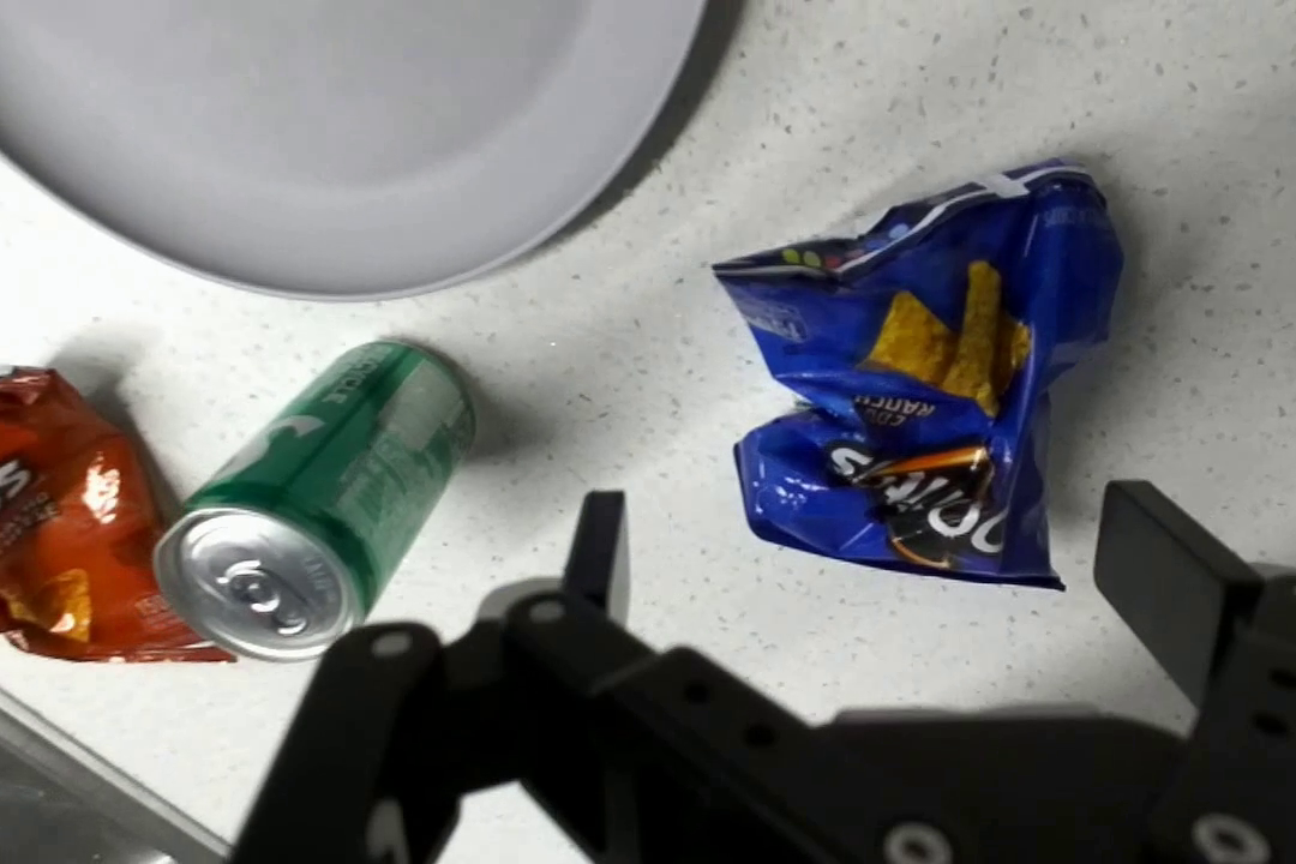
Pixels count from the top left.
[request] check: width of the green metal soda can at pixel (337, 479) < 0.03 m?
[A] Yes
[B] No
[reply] B
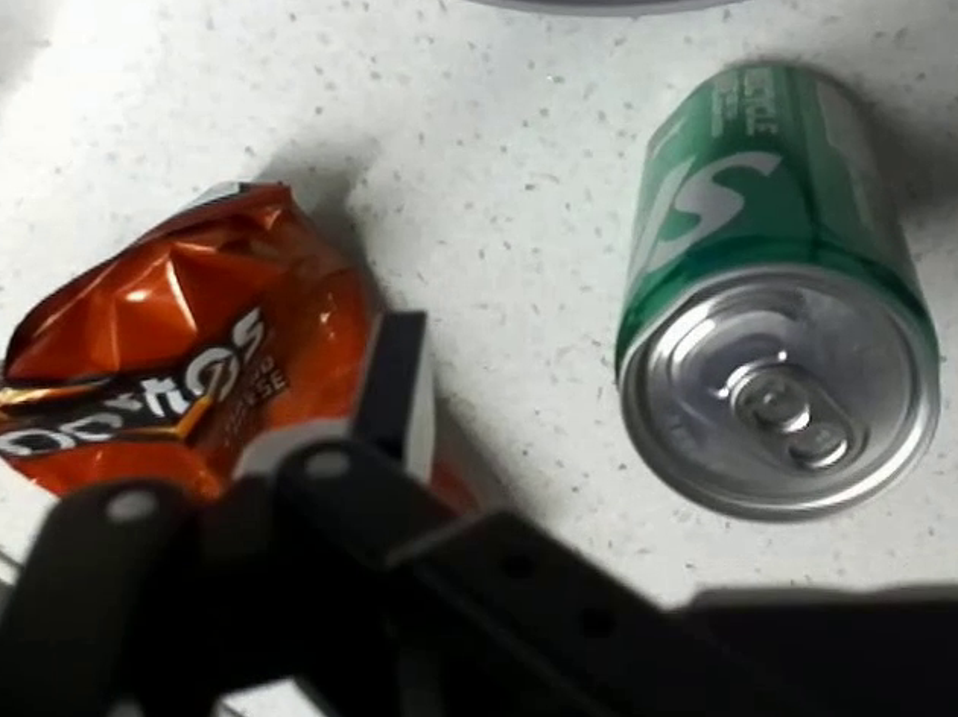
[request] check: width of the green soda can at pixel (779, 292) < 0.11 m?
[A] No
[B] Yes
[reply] B
